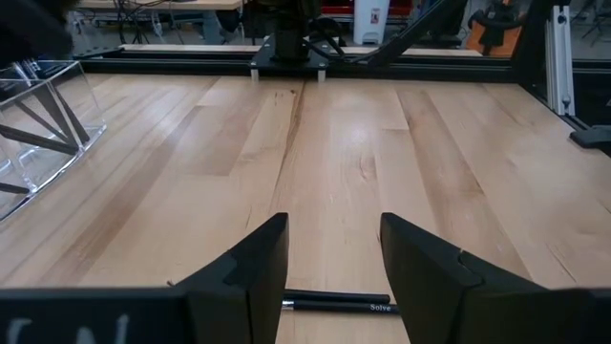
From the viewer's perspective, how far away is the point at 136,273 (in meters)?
0.21

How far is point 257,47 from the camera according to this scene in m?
0.60

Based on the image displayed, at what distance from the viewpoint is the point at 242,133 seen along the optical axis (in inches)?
14.16

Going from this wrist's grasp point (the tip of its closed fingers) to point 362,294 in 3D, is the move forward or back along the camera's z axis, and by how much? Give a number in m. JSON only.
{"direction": "forward", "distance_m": 0.083}

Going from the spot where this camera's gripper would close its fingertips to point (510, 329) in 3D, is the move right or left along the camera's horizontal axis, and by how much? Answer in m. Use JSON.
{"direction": "right", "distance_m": 0.021}

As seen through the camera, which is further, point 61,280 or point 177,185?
point 177,185

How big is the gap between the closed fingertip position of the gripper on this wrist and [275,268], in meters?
0.04

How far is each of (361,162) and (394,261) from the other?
0.23 meters

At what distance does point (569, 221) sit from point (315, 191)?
0.21m

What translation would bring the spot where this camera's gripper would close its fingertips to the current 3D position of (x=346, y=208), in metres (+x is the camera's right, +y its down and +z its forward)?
(0.022, 0.009, 0.149)

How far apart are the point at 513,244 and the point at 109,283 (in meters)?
0.29

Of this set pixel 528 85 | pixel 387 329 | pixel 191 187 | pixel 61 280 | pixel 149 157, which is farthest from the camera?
pixel 528 85

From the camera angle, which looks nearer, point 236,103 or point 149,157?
point 149,157

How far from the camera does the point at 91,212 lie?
25.8 cm

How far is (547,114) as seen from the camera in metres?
0.40

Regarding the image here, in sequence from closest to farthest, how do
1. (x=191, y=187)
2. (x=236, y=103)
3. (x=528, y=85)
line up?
1. (x=191, y=187)
2. (x=236, y=103)
3. (x=528, y=85)

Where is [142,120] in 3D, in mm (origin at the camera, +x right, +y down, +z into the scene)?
(-209, -69, 389)

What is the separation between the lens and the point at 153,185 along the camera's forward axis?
0.934 feet

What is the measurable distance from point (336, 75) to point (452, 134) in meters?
0.22

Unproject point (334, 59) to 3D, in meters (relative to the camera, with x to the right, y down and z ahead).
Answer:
(0.043, -0.187, 0.500)

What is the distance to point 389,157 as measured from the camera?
0.32m

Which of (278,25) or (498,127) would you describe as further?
(278,25)

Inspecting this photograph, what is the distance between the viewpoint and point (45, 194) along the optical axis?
0.908 feet

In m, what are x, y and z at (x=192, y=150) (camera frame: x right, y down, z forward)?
(-0.124, -0.027, 0.332)

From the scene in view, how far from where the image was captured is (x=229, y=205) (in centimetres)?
26.2

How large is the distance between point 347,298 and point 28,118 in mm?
333

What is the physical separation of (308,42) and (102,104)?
31.7 centimetres
